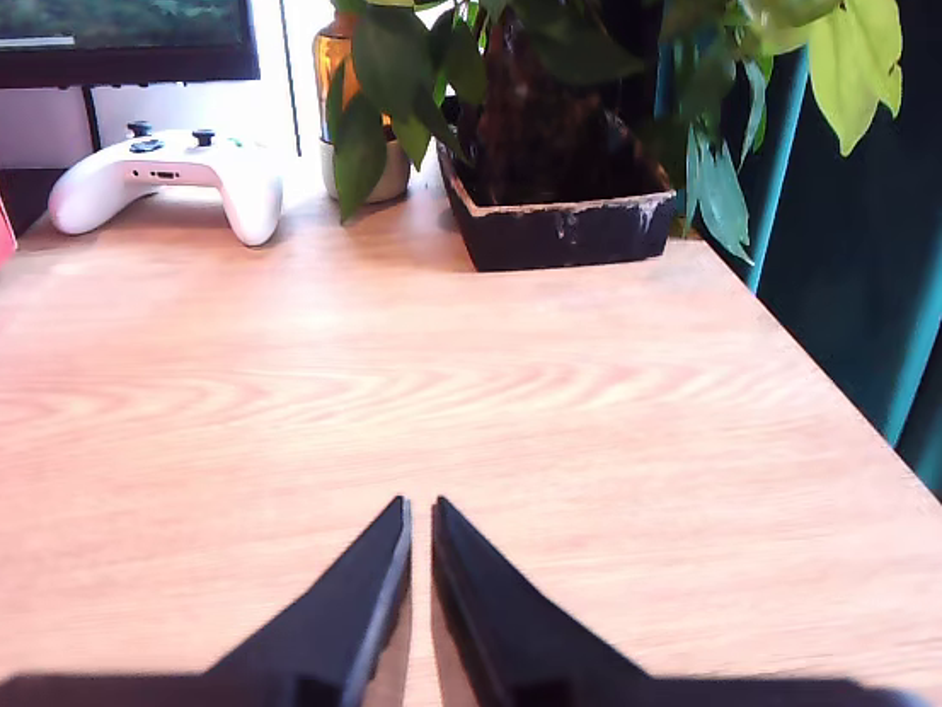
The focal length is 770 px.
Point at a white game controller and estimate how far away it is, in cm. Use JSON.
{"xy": [145, 164], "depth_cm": 51.3}
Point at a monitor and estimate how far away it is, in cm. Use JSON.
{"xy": [19, 16], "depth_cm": 40.6}
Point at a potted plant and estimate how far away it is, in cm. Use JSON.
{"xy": [557, 41], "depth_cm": 39.9}
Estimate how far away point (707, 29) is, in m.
0.378
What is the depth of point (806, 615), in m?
0.254
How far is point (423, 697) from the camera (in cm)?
23.8
